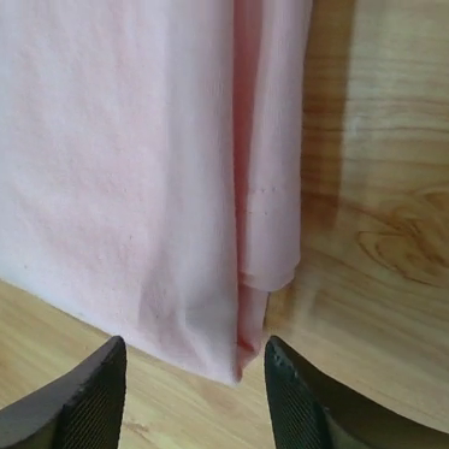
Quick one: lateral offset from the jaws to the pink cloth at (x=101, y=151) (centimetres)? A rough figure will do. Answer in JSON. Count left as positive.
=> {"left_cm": 3}
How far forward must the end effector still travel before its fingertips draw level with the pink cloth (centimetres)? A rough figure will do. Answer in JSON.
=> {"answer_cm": 6}
